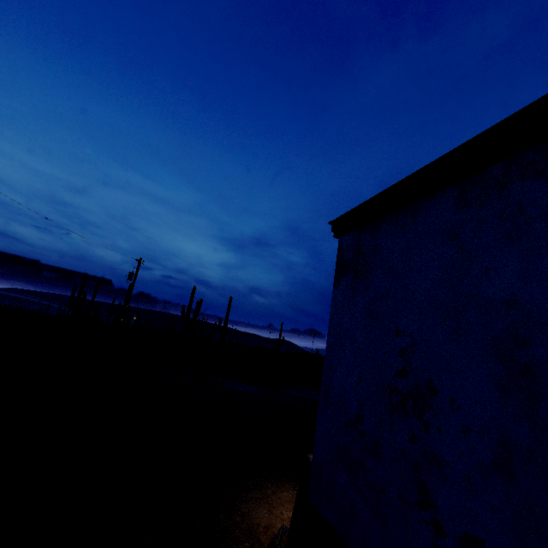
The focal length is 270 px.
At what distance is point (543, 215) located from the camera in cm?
168

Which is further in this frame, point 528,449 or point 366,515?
point 366,515

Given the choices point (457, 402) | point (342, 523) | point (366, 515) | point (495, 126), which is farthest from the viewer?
point (342, 523)

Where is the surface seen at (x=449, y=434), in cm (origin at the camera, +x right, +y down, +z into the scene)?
(120, 110, 188)

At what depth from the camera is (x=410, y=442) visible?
212cm

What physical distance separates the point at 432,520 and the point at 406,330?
1.30 metres

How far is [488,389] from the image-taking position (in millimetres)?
1727

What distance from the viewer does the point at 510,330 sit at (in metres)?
1.69

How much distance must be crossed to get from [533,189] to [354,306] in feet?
6.01

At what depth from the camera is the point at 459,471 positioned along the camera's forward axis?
5.79ft

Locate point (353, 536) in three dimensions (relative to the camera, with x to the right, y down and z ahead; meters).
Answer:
(0.69, 2.30, 2.40)

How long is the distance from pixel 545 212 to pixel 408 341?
1.27 metres

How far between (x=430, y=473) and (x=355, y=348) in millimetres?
1206

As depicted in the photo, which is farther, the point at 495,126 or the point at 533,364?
the point at 495,126

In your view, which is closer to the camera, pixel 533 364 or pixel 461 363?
pixel 533 364

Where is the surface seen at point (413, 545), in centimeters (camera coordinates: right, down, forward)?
(98, 189, 191)

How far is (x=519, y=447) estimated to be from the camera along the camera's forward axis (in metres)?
1.52

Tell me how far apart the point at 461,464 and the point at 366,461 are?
36.5 inches

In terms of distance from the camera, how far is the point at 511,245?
180 centimetres

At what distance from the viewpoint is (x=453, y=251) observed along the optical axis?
7.14 ft

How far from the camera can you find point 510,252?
5.90 feet

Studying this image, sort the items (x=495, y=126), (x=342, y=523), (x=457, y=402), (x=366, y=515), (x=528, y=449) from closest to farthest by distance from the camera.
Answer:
(x=528, y=449) → (x=457, y=402) → (x=495, y=126) → (x=366, y=515) → (x=342, y=523)

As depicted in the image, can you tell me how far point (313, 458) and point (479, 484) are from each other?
1.91 metres
